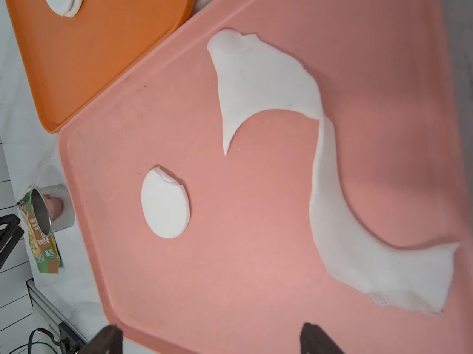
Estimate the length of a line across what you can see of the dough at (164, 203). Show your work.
Real size ≈ 6.6 cm
Edges: (156, 167), (173, 238)
Size in the image = √((173 − 156)² + (238 − 167)²) = 73 px
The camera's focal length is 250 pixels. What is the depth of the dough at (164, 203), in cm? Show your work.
Depth = focal length × real size / size in the image = 250 × 6.6 / 73 = 22.6 cm
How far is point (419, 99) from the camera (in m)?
0.116
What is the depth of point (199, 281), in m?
0.237
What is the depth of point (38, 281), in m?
0.597
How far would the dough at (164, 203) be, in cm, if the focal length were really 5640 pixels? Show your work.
Depth = focal length × real size / size in the image = 5640 × 6.6 / 73 = 509.9 cm
